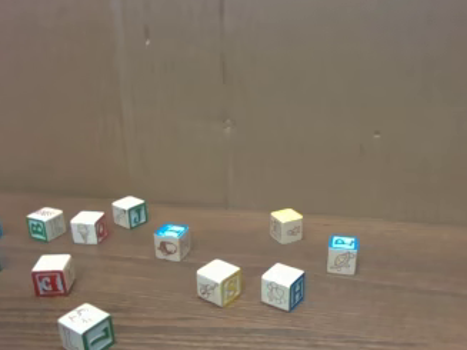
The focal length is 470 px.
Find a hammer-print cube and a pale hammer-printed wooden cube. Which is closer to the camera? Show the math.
Hammer-print cube: pixel (54, 269), depth ≈ 44.3 cm
Pale hammer-printed wooden cube: pixel (86, 325), depth ≈ 36.5 cm
Comparison: 36.5 < 44.3
Closer to the camera: pale hammer-printed wooden cube
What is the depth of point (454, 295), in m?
0.459
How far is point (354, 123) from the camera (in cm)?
57.9
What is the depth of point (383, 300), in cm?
45.0
